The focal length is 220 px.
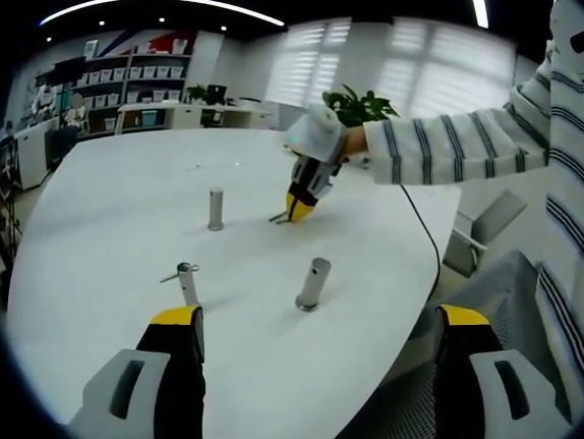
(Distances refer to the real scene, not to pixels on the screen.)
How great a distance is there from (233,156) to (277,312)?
0.568m

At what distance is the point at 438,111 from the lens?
175.7 cm

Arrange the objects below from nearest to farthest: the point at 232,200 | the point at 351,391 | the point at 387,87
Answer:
the point at 351,391, the point at 232,200, the point at 387,87

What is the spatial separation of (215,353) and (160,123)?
16.784 feet

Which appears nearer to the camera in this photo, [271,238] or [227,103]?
[271,238]

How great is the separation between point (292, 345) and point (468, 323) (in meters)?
0.165

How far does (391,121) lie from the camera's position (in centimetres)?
28.3

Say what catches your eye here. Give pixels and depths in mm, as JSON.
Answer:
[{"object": "striped sleeve", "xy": [464, 140], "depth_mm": 238}]

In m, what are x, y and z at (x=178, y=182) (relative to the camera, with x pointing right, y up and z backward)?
(-0.256, 0.080, -0.432)

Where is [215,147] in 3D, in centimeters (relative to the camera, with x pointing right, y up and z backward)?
(-28.7, 26.1, -72.8)

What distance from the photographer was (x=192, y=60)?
361.7 cm

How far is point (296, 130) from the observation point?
0.272 metres

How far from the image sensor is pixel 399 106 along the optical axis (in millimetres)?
2086

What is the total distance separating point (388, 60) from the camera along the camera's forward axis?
2.001 metres

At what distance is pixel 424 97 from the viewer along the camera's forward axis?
1822 mm

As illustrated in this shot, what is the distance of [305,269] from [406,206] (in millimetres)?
492

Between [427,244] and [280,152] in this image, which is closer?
[427,244]

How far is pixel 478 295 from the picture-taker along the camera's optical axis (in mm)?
181
